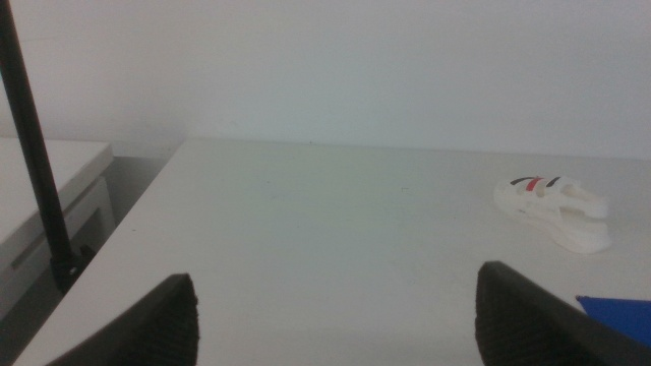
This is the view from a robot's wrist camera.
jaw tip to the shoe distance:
410 mm
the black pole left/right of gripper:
Left
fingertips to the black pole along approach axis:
309 mm
